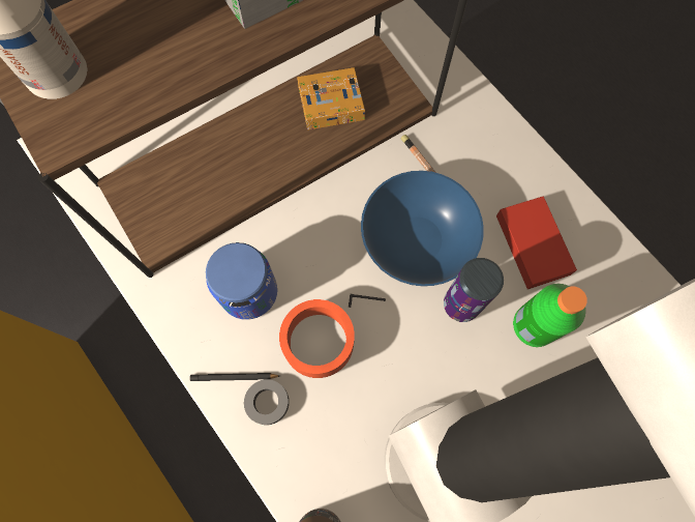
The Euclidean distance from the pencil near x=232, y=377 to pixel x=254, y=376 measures 3.0 centimetres.
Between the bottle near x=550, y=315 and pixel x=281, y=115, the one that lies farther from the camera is pixel x=281, y=115.
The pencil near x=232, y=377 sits 79.9 centimetres from the camera.
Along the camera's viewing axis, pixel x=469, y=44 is 192.3 centimetres out.
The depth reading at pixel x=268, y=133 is 90.3 centimetres.
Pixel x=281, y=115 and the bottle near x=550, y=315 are 48.6 centimetres apart.
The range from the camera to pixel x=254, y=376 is 79.9 centimetres.
